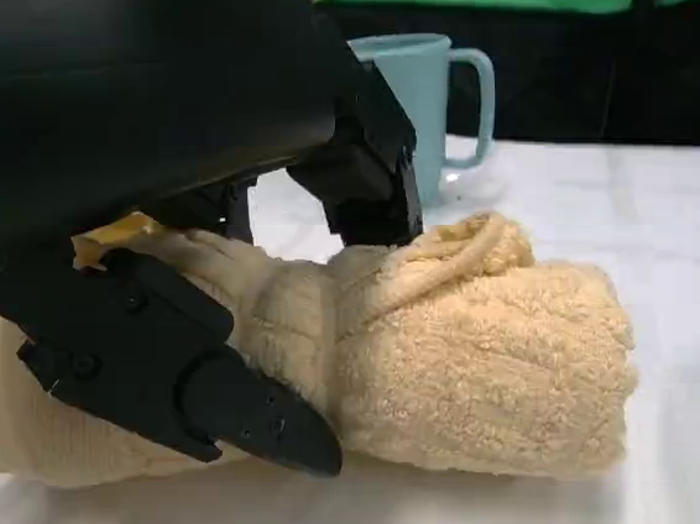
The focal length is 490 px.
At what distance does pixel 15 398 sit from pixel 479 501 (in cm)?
12.0

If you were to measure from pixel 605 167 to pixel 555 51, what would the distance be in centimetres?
36.7

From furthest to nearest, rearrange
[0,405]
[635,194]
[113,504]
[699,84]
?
[699,84] → [635,194] → [113,504] → [0,405]

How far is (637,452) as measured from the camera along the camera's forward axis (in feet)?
0.475

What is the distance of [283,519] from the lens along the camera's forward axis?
136mm

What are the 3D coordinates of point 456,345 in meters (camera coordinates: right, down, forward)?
(0.025, 0.020, 0.114)

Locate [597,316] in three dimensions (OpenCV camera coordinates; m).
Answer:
(0.058, 0.013, 0.113)

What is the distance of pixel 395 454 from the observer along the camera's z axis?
0.123 metres

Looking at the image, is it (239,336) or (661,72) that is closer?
(239,336)

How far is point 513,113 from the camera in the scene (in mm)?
697

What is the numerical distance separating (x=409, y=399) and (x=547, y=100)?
0.665 metres

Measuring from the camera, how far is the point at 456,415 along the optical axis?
0.114 m

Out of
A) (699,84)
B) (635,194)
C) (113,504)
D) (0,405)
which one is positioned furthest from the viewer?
(699,84)

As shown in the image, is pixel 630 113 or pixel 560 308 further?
pixel 630 113

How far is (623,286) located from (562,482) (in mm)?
117

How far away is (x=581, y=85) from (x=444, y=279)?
646 millimetres

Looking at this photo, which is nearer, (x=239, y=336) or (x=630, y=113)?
(x=239, y=336)

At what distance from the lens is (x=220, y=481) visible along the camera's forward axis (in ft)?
0.491

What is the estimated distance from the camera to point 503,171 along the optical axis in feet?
1.202

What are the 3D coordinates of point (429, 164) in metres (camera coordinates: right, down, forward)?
(0.048, -0.058, 0.294)

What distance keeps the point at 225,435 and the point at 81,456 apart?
0.044 meters

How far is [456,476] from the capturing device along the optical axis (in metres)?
0.144

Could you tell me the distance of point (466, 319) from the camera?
0.115m
